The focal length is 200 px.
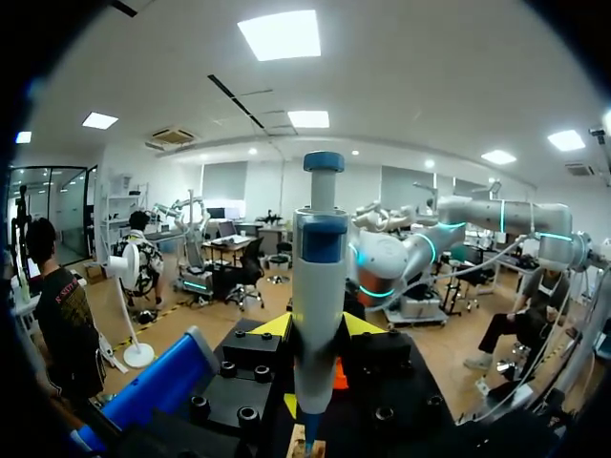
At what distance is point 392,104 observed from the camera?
2.008 metres

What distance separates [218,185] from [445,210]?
19.783 feet

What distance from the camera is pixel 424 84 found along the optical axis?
1398mm

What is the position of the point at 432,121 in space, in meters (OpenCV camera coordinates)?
(1.688, -1.678, 2.177)

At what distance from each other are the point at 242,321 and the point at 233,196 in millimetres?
5312

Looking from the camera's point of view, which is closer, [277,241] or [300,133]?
[300,133]

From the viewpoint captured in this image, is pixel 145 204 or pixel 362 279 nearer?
pixel 362 279

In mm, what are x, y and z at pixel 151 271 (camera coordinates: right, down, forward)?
(-1691, 338, 1575)

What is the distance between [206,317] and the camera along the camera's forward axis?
75.00 inches

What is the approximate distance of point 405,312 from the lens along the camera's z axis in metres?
1.985

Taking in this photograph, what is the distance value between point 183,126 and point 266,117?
1.517 meters

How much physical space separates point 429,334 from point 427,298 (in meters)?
0.434

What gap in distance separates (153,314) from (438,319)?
10.803 feet

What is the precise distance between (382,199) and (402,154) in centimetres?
153.9

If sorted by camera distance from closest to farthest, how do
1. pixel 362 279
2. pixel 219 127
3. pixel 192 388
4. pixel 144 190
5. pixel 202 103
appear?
pixel 192 388
pixel 362 279
pixel 202 103
pixel 219 127
pixel 144 190

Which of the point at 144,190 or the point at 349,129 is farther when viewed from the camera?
the point at 144,190

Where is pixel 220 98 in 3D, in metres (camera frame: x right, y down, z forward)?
(-1.206, -1.788, 1.915)

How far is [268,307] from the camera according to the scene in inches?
92.40

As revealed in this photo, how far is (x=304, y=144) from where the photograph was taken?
3780 mm

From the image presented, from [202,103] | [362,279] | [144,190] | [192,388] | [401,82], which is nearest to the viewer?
[192,388]

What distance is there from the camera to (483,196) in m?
4.400

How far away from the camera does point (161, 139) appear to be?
2.792 meters

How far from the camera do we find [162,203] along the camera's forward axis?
411.0 cm
